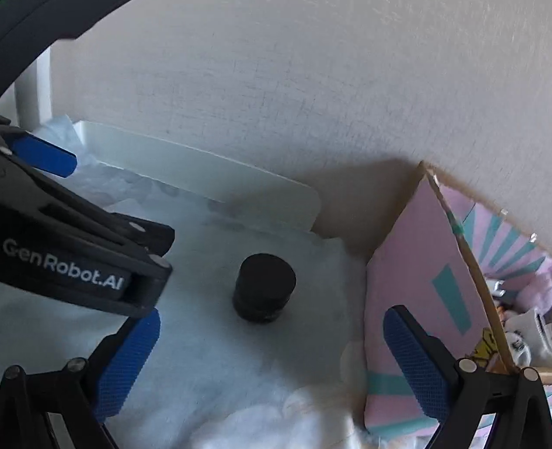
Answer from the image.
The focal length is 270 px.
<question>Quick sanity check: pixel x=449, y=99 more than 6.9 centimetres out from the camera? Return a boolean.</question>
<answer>true</answer>
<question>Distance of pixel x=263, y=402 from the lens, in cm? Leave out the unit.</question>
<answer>10.8</answer>
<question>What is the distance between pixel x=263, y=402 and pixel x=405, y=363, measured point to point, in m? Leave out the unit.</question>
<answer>0.070</answer>
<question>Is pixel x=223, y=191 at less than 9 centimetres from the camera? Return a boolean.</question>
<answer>false</answer>
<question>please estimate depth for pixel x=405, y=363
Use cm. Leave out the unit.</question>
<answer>7.9</answer>
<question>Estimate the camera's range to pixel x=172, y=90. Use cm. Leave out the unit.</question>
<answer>20.1</answer>
